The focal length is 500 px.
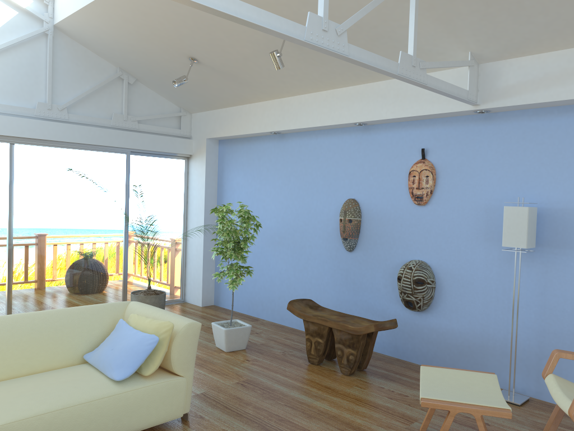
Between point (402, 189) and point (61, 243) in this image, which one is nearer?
point (402, 189)

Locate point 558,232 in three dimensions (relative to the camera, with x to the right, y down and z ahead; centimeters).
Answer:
(200, 13, 367)

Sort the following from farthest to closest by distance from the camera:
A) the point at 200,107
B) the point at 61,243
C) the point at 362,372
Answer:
1. the point at 200,107
2. the point at 61,243
3. the point at 362,372

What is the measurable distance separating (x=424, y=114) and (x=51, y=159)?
13.0 feet

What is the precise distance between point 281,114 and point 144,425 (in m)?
3.55

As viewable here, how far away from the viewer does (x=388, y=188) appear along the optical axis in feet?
15.5

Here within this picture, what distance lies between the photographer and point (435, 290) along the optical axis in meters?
4.37

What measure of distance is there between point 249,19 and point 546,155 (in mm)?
2615

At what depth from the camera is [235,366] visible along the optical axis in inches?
168

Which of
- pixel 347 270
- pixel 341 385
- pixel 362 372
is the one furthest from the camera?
pixel 347 270

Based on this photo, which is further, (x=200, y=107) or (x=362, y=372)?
(x=200, y=107)

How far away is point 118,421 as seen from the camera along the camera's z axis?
109 inches

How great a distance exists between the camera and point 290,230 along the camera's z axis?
5638mm

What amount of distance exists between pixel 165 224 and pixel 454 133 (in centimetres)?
391

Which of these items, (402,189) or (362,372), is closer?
(362,372)

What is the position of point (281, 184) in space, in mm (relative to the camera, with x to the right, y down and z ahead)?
(-62, -359, 5742)

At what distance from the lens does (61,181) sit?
5.56 m

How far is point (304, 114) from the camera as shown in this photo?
5219 millimetres

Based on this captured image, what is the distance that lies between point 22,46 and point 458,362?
17.4 ft

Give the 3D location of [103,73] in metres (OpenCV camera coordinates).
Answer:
(-2.16, -1.67, 5.87)

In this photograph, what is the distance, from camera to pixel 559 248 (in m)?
3.66

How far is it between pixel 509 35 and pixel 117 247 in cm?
474

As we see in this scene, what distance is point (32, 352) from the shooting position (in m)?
3.06
